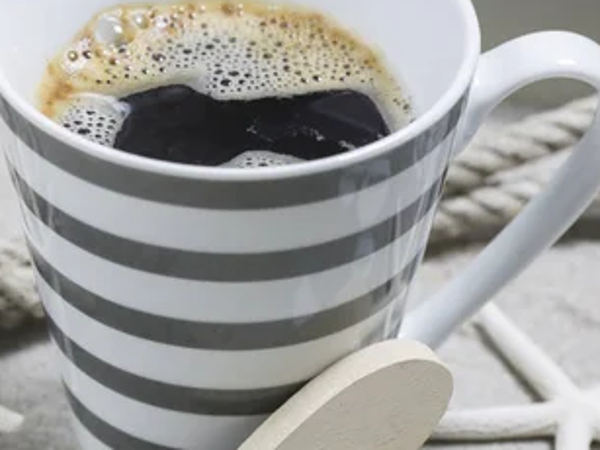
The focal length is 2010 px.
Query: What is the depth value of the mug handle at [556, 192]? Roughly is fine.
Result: 0.36 metres
